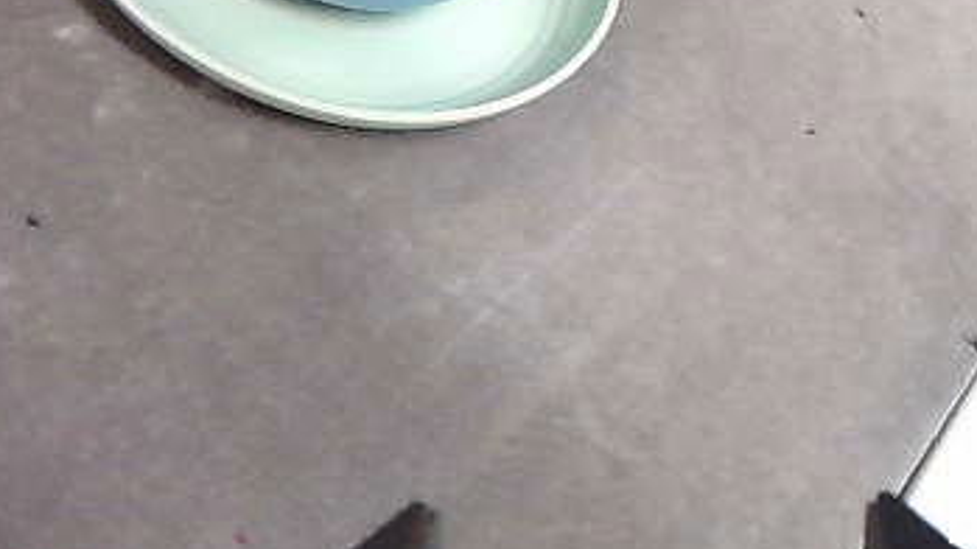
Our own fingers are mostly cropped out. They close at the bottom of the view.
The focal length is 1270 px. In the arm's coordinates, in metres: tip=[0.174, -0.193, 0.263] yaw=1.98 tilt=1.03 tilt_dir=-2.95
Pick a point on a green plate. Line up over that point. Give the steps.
Green plate: pixel (488, 49)
Spot straight below the gripper: below the image
Offset right in the image ≈ 0.014 m
Offset up in the image ≈ 0.278 m
Image right, in the arm's axes = (cos(yaw), sin(yaw)) = (cos(1.98), sin(1.98)) = (-0.398, 0.917)
Image up, in the arm's axes = (-sin(yaw), cos(yaw)) = (-0.917, -0.398)
Move = offset right × image right + offset up × image up = 0.014 × (-0.398, 0.917) + 0.278 × (-0.917, -0.398) = (-0.260, -0.098) m
Target = tip + move = (0.174, -0.193) + (-0.260, -0.098) = (-0.086, -0.291) m
Distance to move = √((-0.260)² + (-0.098)²) = 0.278 m
Lined up to begin with (within 0.02 m)? 0.278 ≥ 0.02, so no
